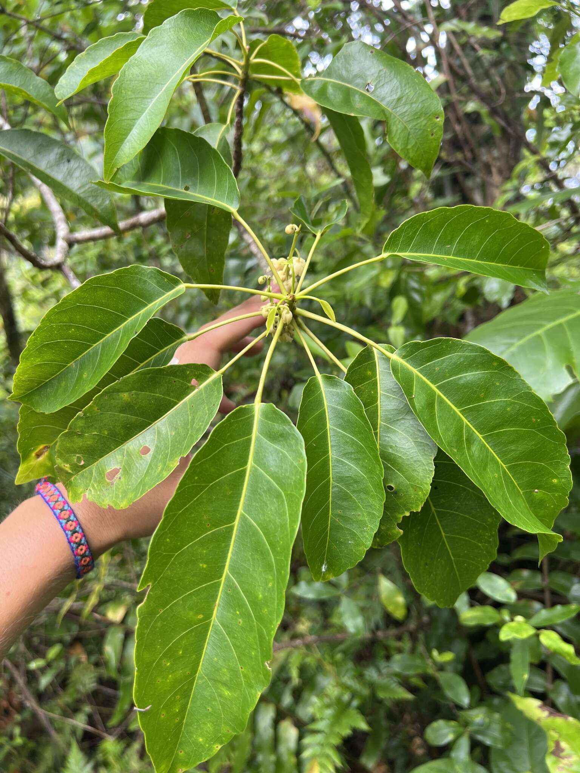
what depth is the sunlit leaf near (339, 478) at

~276mm

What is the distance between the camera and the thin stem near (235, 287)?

~307mm

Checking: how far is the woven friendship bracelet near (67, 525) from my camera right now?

~368mm

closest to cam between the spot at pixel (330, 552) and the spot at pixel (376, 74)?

the spot at pixel (330, 552)

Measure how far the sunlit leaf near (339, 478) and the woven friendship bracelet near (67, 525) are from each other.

~192mm

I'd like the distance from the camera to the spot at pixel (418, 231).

~293mm

